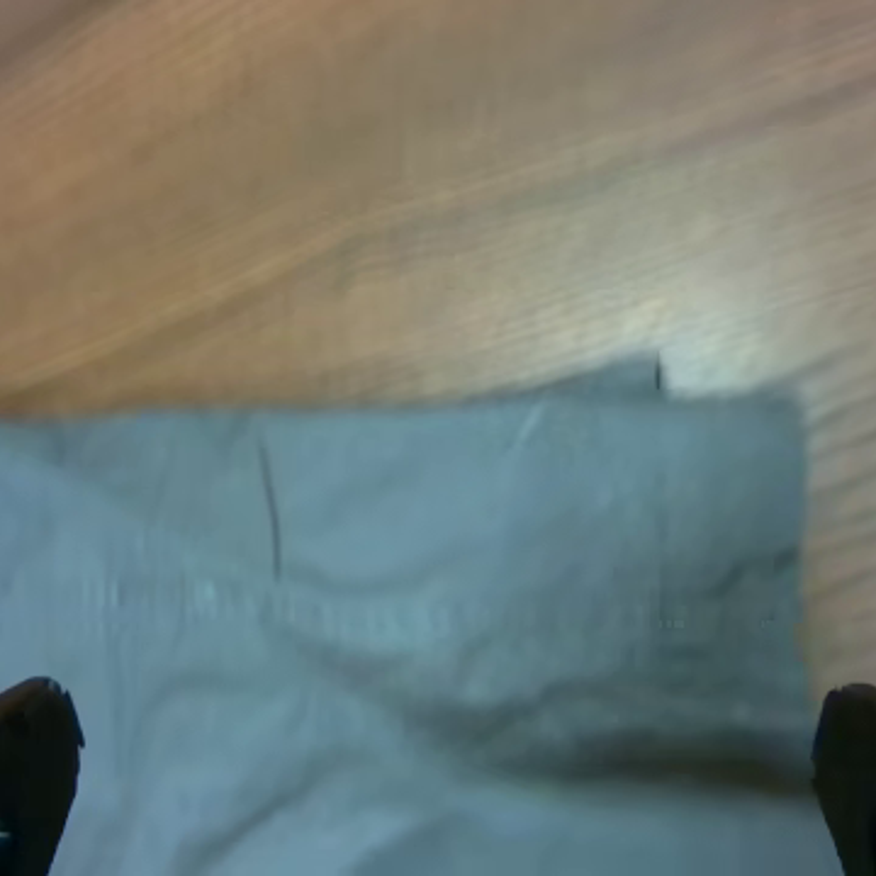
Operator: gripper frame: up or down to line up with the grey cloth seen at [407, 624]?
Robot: Go down.
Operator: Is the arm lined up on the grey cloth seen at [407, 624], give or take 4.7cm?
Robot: No
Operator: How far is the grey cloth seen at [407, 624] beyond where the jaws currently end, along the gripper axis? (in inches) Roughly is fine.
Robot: Roughly 6in ahead of the tips.
